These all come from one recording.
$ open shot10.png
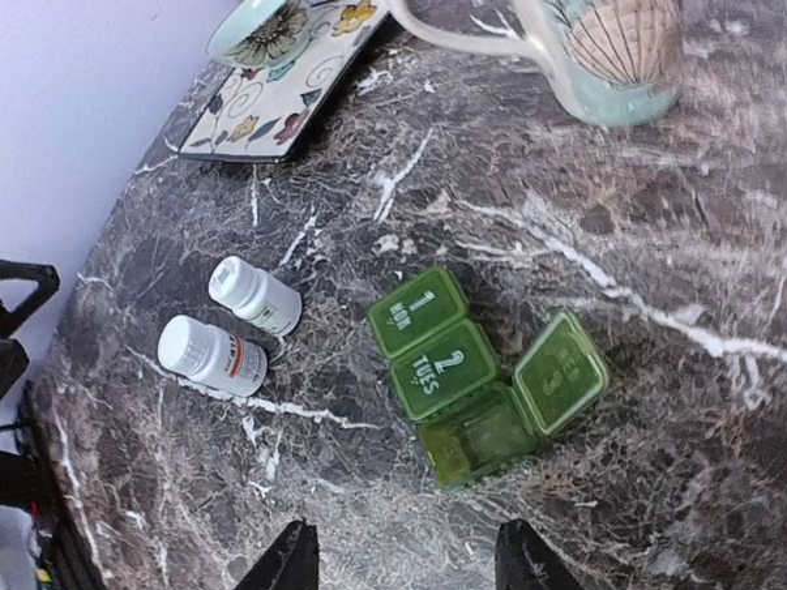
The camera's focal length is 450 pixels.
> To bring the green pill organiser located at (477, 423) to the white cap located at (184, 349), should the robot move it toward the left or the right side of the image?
left
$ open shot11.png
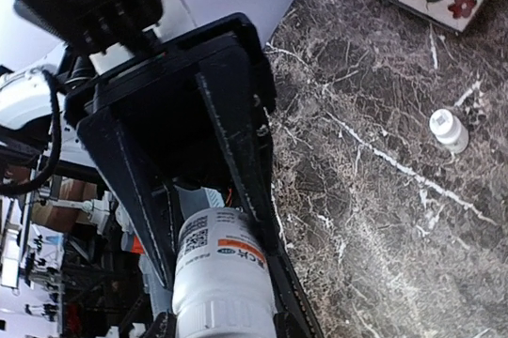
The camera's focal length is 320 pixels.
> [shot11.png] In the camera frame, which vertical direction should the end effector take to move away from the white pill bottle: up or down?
down
